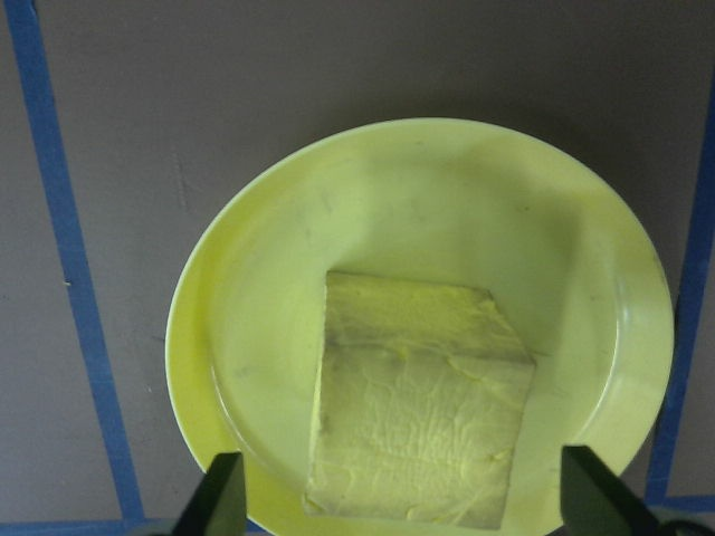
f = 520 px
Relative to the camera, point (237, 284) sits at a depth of 194 mm.
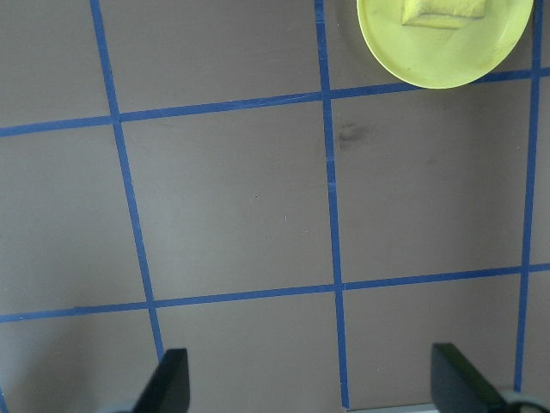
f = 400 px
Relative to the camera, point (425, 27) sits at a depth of 434 mm.
